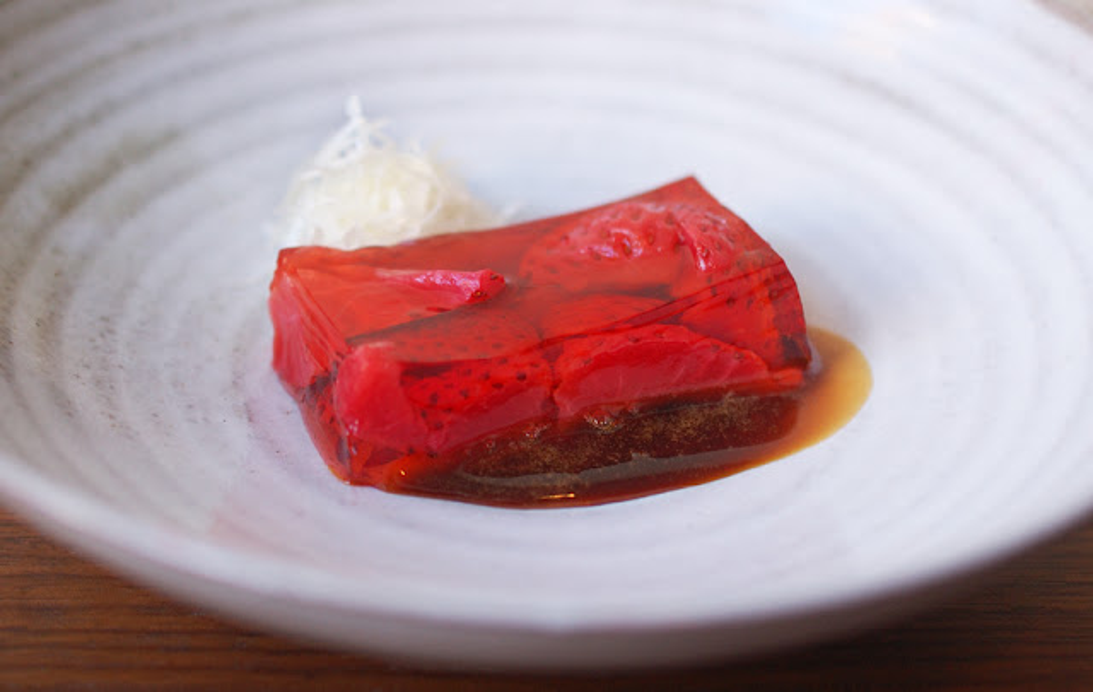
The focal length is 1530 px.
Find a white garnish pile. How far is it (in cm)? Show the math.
Position in the image: (373, 193)
Edges: (289, 193), (499, 216)
Span in pixels = sqrt((499 - 289)^2 + (216 - 193)^2) = 211 px
Actual span: about 3.5 cm
Distance = focal length * actual span / span in pixels = 1530 * 3.5 / 211 = 25.4 cm
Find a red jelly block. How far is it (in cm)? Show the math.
Position in the image: (531, 337)
Edges: (280, 373), (798, 296)
Span in pixels = sqrt((798 - 280)^2 + (373 - 296)^2) = 524 px
Actual span: about 7.4 cm
Distance = focal length * actual span / span in pixels = 1530 * 7.4 / 524 = 21.6 cm
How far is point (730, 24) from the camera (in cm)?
27.4
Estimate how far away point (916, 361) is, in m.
0.224
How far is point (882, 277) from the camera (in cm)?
24.2
